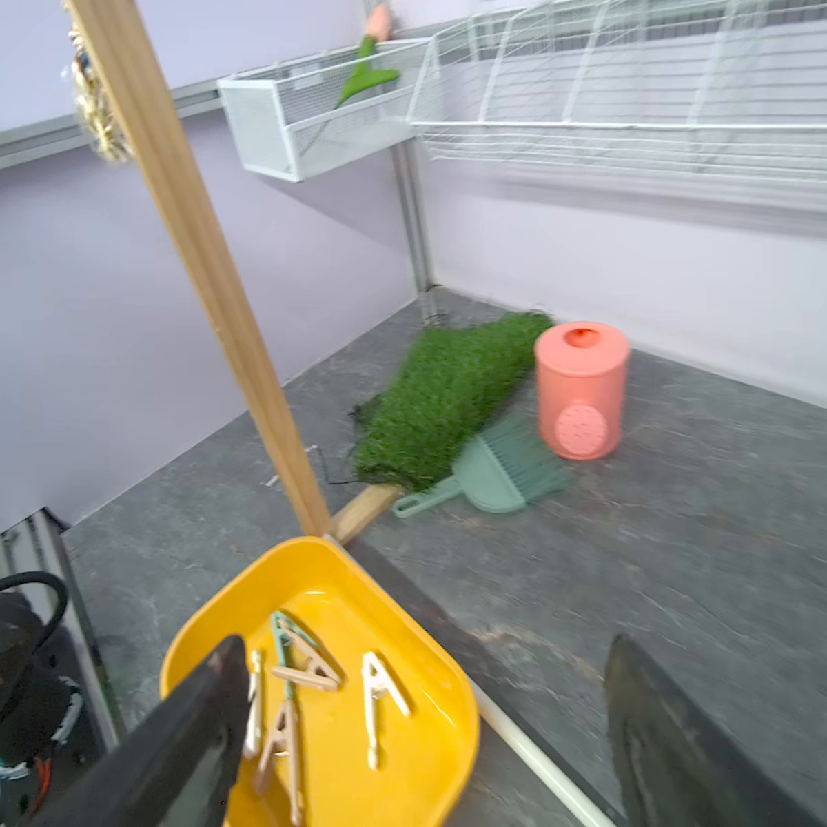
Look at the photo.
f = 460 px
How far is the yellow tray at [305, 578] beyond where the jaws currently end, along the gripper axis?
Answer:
0.275 m
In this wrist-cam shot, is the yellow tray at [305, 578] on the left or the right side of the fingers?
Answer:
left
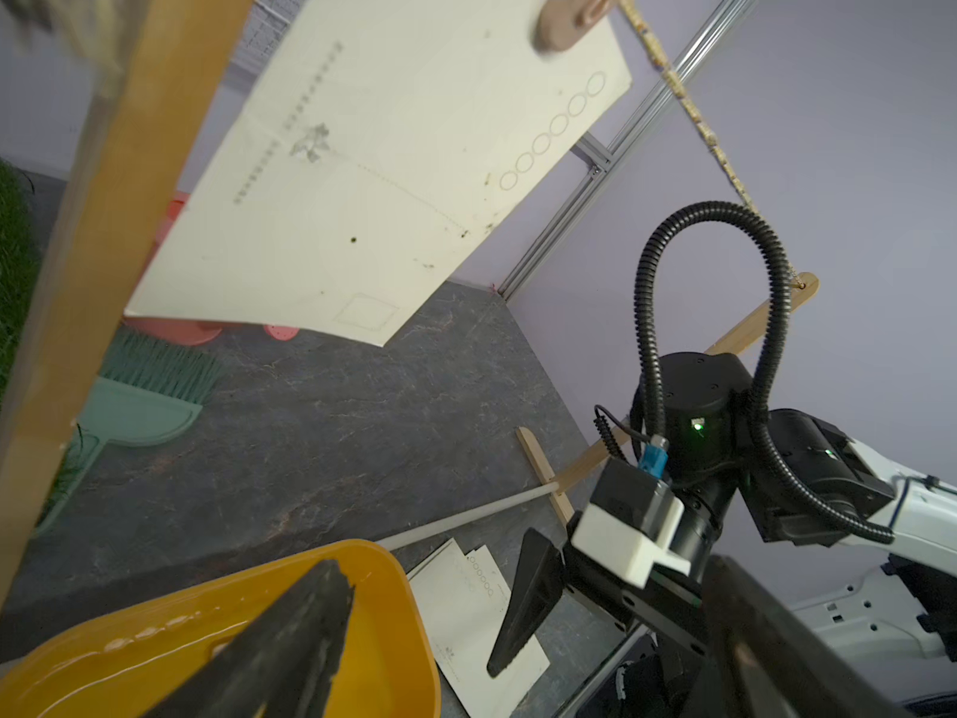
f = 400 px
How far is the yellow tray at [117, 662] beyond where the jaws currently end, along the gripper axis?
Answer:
0.089 m
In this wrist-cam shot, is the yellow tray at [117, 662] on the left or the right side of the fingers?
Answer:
left
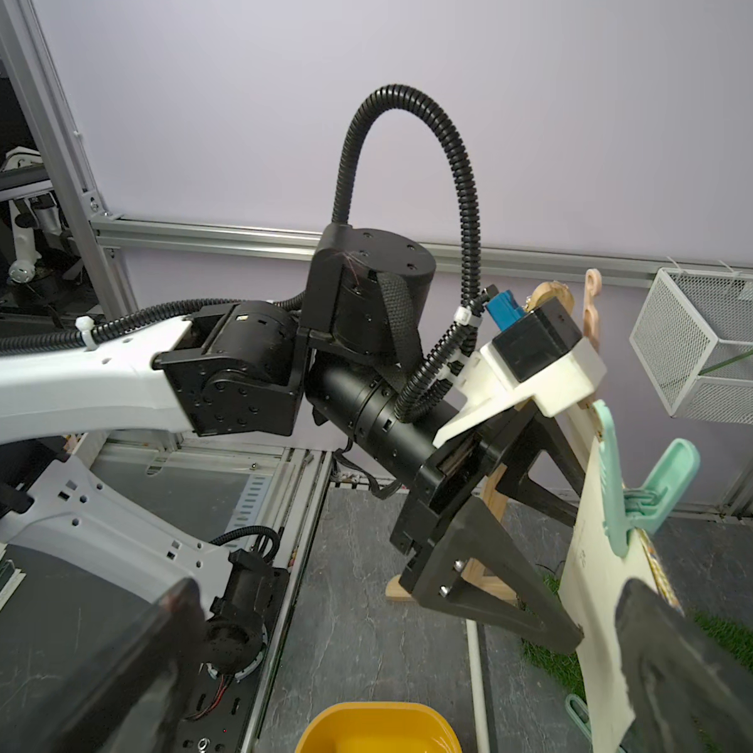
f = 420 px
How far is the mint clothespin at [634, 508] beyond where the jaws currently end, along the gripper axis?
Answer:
0.067 m
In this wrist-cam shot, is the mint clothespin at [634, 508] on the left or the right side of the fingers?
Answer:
right
